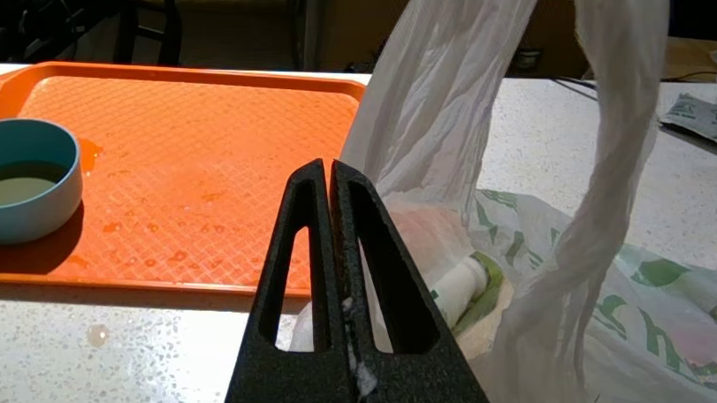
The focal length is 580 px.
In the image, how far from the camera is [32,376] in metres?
0.351

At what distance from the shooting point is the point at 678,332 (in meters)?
0.454

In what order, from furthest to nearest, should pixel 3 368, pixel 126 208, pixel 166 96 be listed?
pixel 166 96
pixel 126 208
pixel 3 368

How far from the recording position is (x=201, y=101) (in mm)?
600

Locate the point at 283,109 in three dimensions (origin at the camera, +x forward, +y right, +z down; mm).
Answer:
(613, -84, -100)

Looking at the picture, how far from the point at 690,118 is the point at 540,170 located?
0.230 metres

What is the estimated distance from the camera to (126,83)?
0.601 metres

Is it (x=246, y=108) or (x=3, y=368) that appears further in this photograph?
(x=246, y=108)

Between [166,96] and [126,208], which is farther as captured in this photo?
[166,96]

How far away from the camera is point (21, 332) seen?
0.372 metres

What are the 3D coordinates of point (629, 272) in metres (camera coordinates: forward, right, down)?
(0.496, 0.216, 0.058)

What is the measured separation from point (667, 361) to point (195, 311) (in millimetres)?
335

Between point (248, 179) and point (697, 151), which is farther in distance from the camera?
point (697, 151)

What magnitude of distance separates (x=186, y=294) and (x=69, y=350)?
92 mm

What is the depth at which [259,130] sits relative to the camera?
58.1 centimetres

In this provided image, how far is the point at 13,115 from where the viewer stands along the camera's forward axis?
52.9 cm

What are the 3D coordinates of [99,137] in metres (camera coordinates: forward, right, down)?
(0.529, -0.254, -0.063)

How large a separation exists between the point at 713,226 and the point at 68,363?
1.916 feet

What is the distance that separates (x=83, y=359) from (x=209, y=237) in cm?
14.0

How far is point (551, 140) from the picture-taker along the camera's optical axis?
0.659 metres

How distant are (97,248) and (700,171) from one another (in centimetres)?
61.5

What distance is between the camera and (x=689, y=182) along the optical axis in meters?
0.639

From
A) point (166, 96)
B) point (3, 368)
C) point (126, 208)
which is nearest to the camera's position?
point (3, 368)
